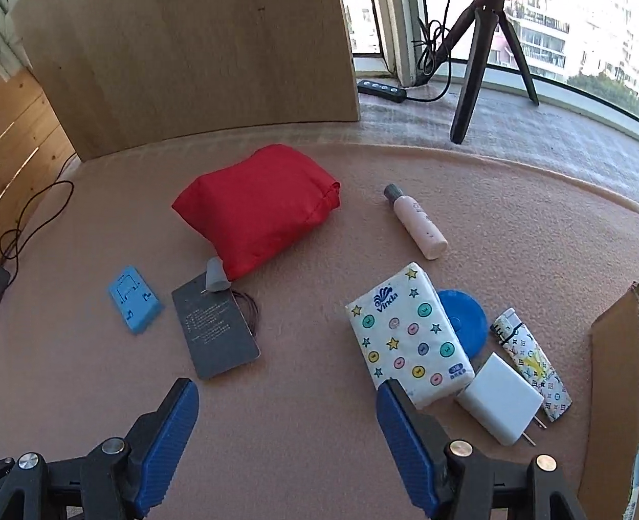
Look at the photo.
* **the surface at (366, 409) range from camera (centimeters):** 17.6
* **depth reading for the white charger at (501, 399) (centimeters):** 14.4
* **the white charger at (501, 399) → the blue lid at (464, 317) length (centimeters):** 5.7
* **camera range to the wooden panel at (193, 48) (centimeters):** 30.2
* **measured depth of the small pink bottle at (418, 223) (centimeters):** 22.4
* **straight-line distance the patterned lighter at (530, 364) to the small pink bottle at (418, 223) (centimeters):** 12.6
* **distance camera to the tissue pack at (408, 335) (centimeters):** 16.1
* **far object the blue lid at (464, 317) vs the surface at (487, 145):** surface at (487, 145)
